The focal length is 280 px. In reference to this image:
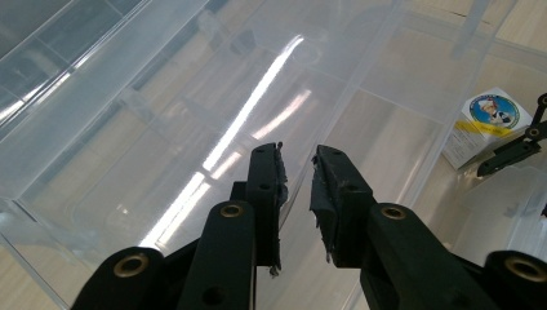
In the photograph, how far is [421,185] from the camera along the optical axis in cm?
29.3

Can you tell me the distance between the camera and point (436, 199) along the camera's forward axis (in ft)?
0.933

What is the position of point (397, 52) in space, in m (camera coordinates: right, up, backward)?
(0.166, 0.137, -0.371)

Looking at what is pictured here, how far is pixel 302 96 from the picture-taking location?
358 millimetres

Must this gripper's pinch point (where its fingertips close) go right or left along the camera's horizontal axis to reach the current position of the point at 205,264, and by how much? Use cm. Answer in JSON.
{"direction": "left", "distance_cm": 2.3}

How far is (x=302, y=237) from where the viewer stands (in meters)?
0.288

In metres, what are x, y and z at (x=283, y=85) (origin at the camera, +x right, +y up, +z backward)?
(0.012, 0.090, -0.365)

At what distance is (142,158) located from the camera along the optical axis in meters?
0.341

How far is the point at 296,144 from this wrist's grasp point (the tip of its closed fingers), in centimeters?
22.0

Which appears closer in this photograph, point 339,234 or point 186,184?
point 339,234

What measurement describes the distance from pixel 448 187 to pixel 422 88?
0.420 feet

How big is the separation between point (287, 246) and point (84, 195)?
247mm

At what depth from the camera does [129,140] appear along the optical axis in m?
0.355

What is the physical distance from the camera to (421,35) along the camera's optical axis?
0.377 meters

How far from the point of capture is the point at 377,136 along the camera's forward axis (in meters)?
0.324

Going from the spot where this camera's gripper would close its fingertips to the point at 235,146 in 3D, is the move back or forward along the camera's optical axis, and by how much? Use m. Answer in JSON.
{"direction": "forward", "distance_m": 0.213}

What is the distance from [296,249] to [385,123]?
17.8cm

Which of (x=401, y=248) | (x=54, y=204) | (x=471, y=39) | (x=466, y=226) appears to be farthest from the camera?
(x=471, y=39)

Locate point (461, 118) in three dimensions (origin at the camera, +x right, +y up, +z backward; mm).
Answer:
(171, 34, -253)

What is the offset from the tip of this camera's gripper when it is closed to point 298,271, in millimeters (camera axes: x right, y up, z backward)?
(15, -107, -161)

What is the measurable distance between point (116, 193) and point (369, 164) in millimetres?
292

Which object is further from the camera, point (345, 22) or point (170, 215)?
point (345, 22)

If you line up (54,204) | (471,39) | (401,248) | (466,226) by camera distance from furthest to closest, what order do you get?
(471,39)
(54,204)
(466,226)
(401,248)

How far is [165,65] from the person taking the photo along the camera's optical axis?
0.396m

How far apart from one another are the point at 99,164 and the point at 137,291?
35.0cm

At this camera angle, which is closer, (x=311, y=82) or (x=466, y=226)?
(x=466, y=226)

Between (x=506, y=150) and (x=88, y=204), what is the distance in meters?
0.415
